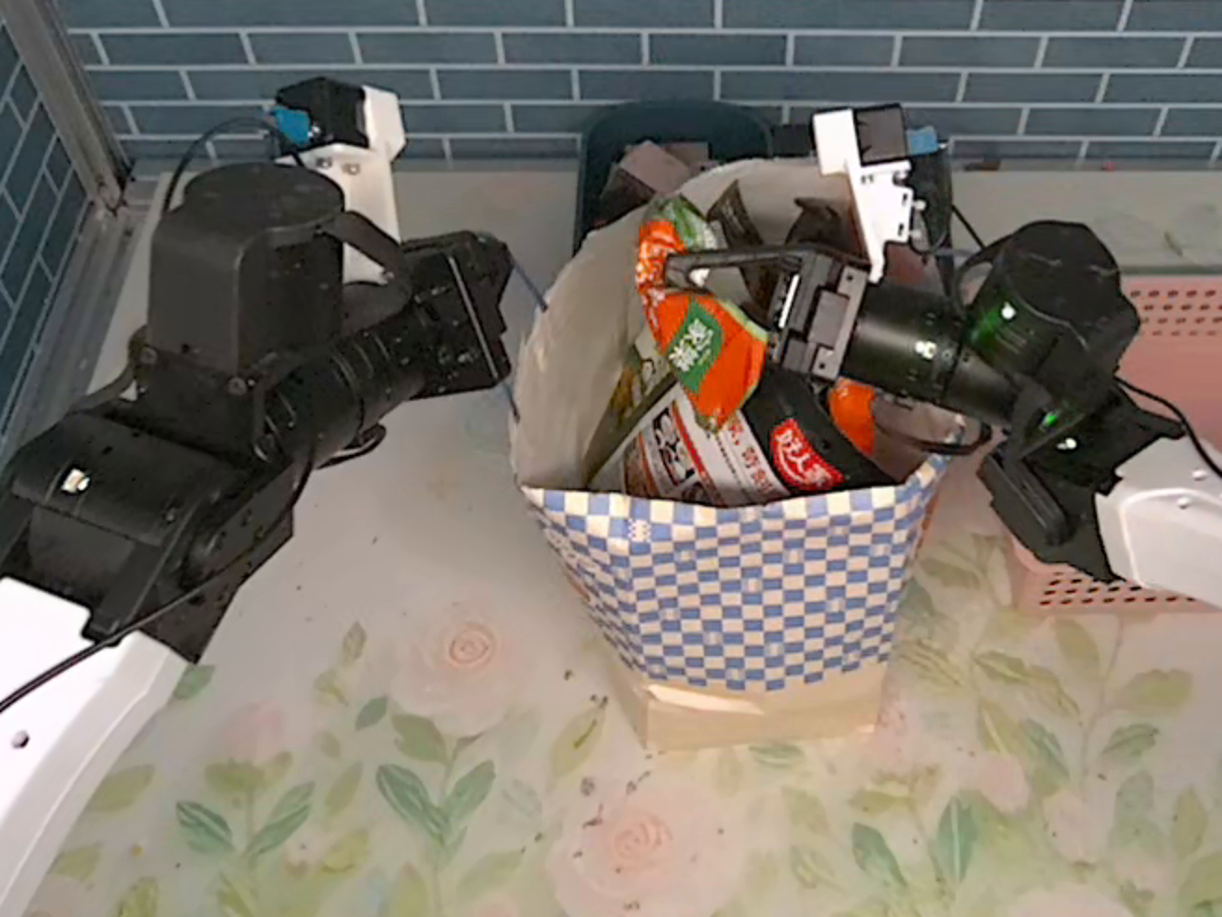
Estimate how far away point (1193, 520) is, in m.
0.600
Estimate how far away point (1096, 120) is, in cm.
124.3
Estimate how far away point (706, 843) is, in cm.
86.4
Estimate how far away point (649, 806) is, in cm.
87.9
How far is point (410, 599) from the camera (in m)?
0.967
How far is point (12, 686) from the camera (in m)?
0.427
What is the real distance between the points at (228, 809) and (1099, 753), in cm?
56.2
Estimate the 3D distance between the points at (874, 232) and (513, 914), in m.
0.474
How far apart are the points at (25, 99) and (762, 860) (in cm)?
84.8
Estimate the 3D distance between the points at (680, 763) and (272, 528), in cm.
47.5
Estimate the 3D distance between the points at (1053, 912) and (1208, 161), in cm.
71.8
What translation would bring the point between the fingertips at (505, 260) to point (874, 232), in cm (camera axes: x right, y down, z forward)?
18.7, -1.4, 0.8
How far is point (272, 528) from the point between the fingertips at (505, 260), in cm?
22.9
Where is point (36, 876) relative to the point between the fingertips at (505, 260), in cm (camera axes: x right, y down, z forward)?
-11.1, 20.2, -25.7
